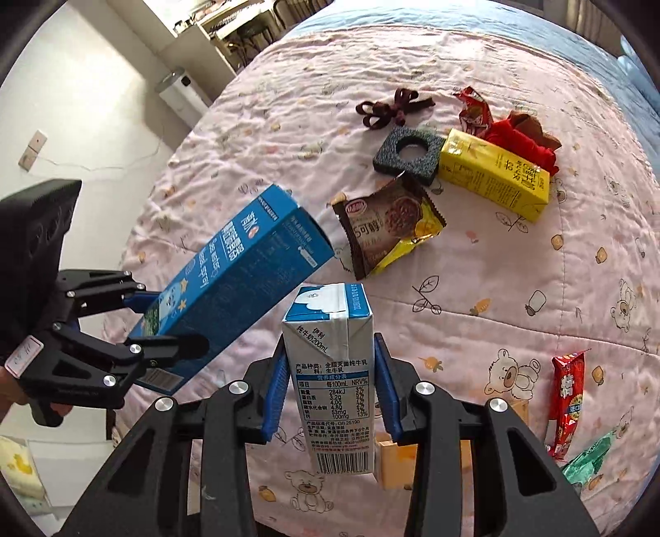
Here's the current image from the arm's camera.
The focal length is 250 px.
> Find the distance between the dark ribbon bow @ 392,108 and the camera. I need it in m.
The camera is 0.27 m from the dark ribbon bow @ 392,108.
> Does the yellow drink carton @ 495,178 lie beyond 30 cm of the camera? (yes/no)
no
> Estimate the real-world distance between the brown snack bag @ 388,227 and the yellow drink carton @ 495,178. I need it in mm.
My estimate is 120 mm.
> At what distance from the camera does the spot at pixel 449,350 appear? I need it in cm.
19 cm or so.
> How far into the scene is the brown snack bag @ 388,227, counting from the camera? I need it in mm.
It's about 223 mm away.
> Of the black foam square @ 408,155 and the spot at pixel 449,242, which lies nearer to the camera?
Pretty sure it's the spot at pixel 449,242.
